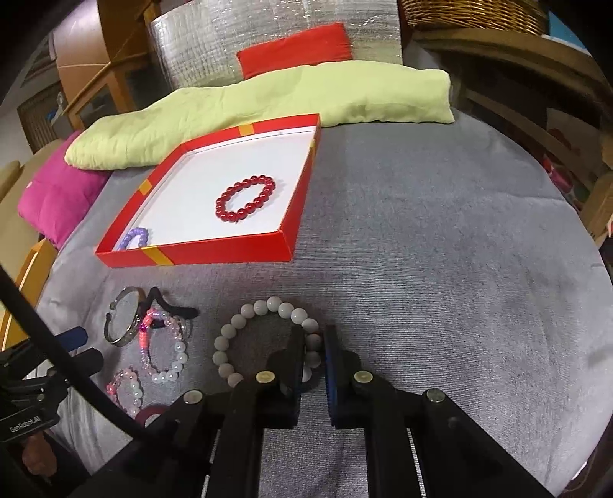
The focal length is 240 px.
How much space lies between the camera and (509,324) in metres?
0.115

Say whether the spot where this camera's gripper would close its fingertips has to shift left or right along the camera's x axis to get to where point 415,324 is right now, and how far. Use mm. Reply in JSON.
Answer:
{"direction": "right", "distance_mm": 62}

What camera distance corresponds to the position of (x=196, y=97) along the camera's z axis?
37.5 centimetres

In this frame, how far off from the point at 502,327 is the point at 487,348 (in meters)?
0.022

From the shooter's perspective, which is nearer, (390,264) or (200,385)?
(200,385)

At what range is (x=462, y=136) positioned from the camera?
0.284m

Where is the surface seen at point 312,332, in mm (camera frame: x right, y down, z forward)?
(1, 36, 134)

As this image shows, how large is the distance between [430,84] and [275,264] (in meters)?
0.392

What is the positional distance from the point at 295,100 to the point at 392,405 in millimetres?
430

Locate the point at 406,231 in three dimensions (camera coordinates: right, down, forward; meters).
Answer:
(0.078, -0.031, 0.178)

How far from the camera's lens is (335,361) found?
86 millimetres

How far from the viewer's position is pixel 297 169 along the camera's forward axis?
0.811ft

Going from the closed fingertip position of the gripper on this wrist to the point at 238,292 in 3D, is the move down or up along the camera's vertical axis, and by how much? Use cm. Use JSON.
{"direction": "up", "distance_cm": 2.0}

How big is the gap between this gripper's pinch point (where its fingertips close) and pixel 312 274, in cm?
4.8

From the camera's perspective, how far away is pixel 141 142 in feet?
1.063

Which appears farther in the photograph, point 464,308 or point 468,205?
point 468,205

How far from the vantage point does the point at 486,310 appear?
125 millimetres

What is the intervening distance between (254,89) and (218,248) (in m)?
0.364

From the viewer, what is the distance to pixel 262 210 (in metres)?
0.210

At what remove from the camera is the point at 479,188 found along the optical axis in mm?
201

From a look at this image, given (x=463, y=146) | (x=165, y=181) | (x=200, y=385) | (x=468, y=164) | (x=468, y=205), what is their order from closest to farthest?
(x=200, y=385) < (x=468, y=205) < (x=468, y=164) < (x=463, y=146) < (x=165, y=181)

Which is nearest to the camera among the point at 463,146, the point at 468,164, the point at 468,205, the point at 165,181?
the point at 468,205

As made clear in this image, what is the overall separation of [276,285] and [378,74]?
39.3 cm

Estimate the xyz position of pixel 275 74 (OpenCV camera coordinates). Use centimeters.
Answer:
(-7.0, -39.2, 34.7)

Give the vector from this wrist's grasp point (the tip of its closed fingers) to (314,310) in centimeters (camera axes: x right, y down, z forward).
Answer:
(0.1, -1.1, 1.8)

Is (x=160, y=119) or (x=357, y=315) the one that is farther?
(x=160, y=119)

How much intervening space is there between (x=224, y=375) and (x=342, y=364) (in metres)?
0.077
